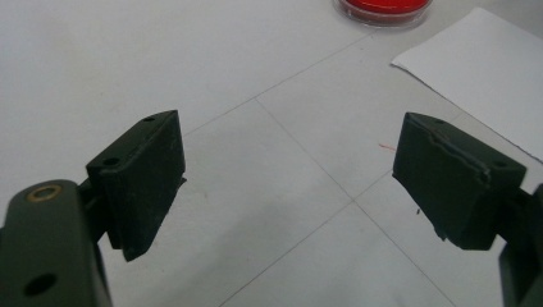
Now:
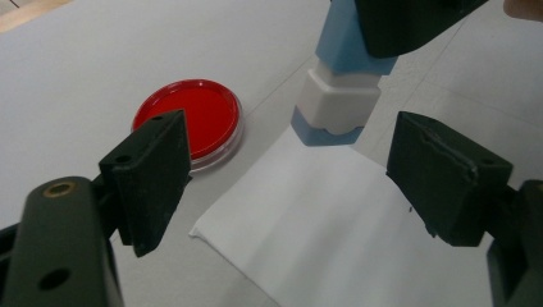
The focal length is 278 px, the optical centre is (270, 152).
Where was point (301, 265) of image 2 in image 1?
[490, 98]
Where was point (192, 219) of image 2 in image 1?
[390, 56]
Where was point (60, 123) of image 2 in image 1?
out of view
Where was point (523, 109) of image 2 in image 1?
out of view
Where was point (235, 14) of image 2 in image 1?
out of view
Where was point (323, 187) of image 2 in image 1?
[506, 55]
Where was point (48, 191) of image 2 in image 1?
on the gripper
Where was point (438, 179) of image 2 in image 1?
on the gripper
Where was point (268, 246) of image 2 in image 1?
[459, 82]
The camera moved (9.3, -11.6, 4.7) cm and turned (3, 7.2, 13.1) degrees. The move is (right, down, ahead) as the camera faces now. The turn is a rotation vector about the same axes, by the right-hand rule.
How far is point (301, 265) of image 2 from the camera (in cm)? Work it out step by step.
Match in image 1: (490, 98)
Lens distortion: small
With the camera's turn undone = (490, 98) rotated by (-3, -7.2, -13.1) degrees = (422, 76)
Shift in y = 76 − 265 = -189 px
Pixels from centre = 76 − 152 = -76 px
Depth = (focal length × move down − pixels from centre × move ahead) ÷ shift = (278 × (-11.6) − (-76) × 4.7) ÷ (-189) = (-3224.8 − (-357.2)) ÷ (-189) = -2867.6 ÷ (-189) = 15.2 cm
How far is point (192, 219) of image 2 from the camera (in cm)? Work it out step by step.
Match in image 1: (390, 56)
Lens distortion: small
With the camera's turn undone = (390, 56) rotated by (-3, -7.2, -13.1) degrees = (328, 56)
Shift in y = 56 − 219 = -163 px
Pixels from centre = 56 − 152 = -96 px
Depth = (focal length × move down − pixels from centre × move ahead) ÷ shift = (278 × (-11.6) − (-96) × 4.7) ÷ (-163) = (-3224.8 − (-451.2)) ÷ (-163) = -2773.6 ÷ (-163) = 17.0 cm
